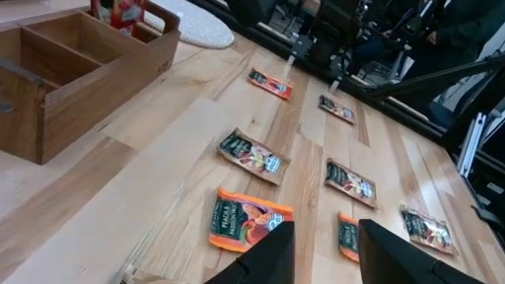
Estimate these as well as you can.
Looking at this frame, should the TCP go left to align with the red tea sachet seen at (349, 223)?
no
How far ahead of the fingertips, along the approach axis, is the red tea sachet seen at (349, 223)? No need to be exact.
~0.21 meters
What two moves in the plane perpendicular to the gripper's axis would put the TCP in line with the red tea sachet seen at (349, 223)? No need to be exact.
0.04 meters to the right / 0.10 meters down
